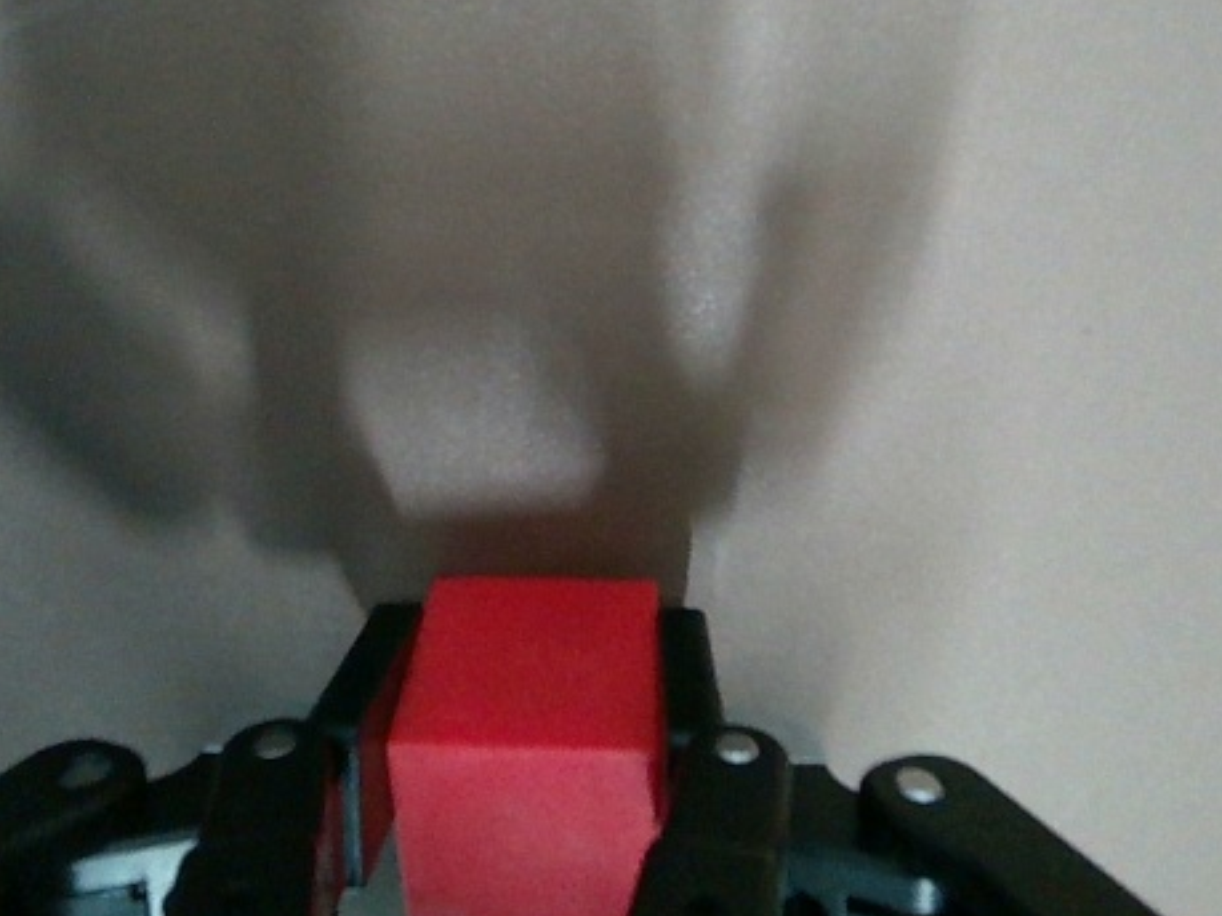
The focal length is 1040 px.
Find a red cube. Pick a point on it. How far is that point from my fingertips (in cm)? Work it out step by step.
Where the fingertips would meet: pixel (537, 710), depth ~ 16.4 cm
Red cube: pixel (525, 746), depth ~ 12.6 cm
Ahead = object depth - fingertip depth = 12.6 - 16.4 = -3.8 cm
Right of the fingertips ~ 0.1 cm
Down from the fingertips ~ -1.0 cm
Distance = sqrt(ahead**2 + right**2 + down**2) = sqrt((-3.8)**2 + 0.1**2 + (-1.0)**2) = 3.9 cm
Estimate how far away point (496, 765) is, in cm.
12.6
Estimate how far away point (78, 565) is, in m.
0.160
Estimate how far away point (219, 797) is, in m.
0.110
